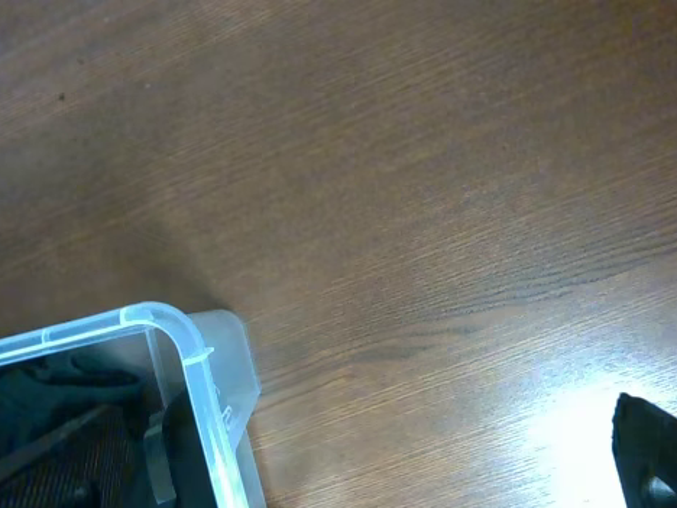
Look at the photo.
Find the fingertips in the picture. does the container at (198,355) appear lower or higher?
Higher.
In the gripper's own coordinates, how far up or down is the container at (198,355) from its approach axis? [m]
Down by 0.066 metres.
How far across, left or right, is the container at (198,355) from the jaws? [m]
Left by 0.074 metres.
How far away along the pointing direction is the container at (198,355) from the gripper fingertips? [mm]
115 millimetres.
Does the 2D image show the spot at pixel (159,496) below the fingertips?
Yes.
